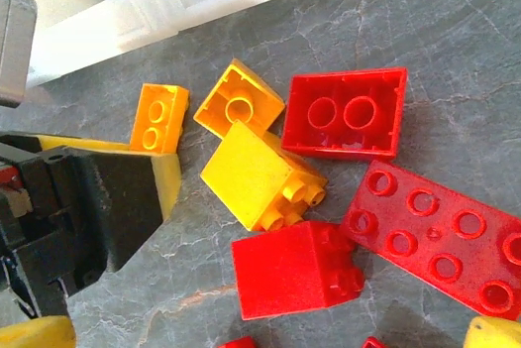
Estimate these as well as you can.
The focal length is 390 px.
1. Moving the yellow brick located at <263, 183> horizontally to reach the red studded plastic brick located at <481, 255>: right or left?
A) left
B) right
B
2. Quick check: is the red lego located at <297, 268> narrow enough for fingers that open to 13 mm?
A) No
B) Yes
A
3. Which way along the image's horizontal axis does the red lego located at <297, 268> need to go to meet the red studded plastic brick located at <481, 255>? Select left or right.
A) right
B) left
A
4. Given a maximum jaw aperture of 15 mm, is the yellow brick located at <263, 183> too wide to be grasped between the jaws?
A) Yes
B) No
A
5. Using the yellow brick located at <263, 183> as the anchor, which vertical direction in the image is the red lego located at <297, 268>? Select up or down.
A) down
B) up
A
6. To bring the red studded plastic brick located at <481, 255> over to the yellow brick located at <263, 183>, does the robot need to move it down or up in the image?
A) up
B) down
A
